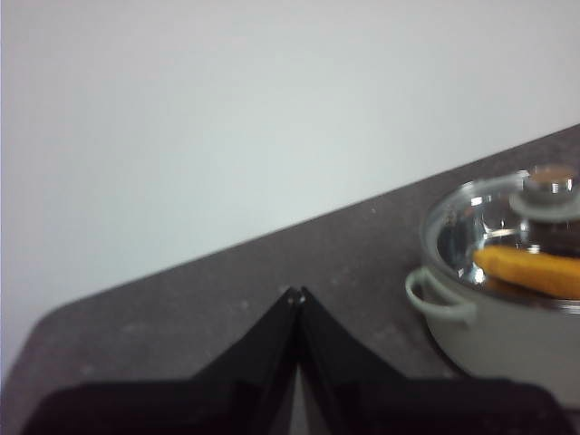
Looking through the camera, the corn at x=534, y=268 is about 44 cm away.
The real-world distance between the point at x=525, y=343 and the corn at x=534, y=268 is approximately 12 cm.
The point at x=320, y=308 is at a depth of 11 cm.
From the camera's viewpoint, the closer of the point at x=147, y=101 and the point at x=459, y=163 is the point at x=147, y=101.
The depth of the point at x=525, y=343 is 35 cm.
